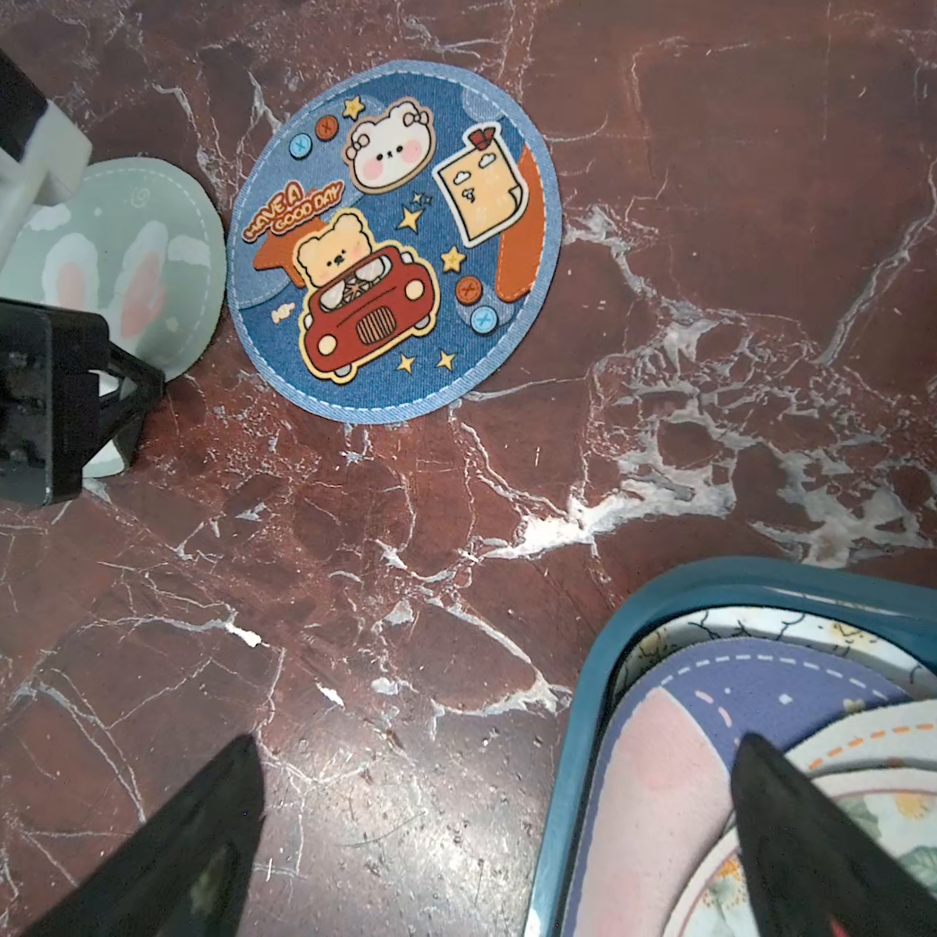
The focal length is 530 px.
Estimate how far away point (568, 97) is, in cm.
26.4
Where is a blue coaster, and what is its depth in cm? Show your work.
Location: (399, 209)
Edge pixels: (293, 400), (494, 86)
Size in the image = sqrt((494 - 293)^2 + (400 - 86)^2) = 373 px
Real size: about 18.2 cm
Distance from the camera = focal length * real size / size in the image = 530 * 18.2 / 373 = 25.9 cm
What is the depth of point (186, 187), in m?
0.300
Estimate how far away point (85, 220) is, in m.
0.313
